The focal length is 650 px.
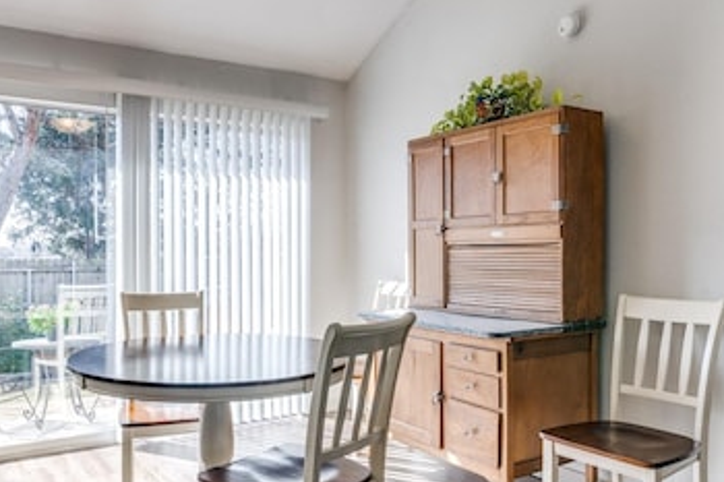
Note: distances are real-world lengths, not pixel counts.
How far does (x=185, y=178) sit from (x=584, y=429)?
8.97 ft

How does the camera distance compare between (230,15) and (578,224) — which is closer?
(578,224)

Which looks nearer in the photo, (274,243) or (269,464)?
(269,464)

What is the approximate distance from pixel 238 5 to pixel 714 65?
2.51m

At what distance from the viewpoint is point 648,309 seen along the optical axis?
2.79 m

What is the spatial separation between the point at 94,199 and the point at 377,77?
6.80 ft

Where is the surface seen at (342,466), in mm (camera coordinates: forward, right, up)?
(2082, -68, -730)

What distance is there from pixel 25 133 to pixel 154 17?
1005 millimetres

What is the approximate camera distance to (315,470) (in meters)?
1.76

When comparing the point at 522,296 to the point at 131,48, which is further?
the point at 131,48

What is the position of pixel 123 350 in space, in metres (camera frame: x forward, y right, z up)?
(2.40, -0.91, -0.42)

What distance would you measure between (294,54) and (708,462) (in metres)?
3.35

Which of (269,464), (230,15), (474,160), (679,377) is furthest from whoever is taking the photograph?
(230,15)

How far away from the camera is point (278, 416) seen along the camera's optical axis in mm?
4521

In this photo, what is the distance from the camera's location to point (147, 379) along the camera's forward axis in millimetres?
1823

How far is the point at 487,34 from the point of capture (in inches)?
148

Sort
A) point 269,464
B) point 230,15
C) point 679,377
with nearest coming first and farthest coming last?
1. point 269,464
2. point 679,377
3. point 230,15

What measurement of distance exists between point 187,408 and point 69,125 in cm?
196

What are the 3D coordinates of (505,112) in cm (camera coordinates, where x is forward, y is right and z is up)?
(326, 68, 62)

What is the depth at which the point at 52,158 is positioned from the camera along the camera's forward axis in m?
3.77

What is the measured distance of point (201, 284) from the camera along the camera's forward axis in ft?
13.7

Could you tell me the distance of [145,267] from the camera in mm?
3931

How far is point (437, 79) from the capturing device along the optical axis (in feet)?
13.4
